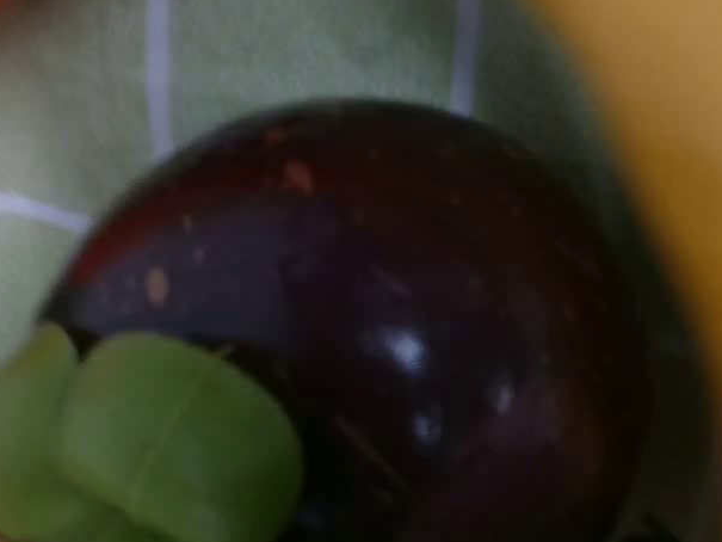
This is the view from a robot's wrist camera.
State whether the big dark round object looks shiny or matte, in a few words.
It looks shiny
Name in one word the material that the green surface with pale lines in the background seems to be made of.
Fabric
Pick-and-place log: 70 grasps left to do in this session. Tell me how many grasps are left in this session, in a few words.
70 grasps
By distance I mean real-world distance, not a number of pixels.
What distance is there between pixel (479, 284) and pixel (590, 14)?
2.4 centimeters.
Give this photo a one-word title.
Mangosteen
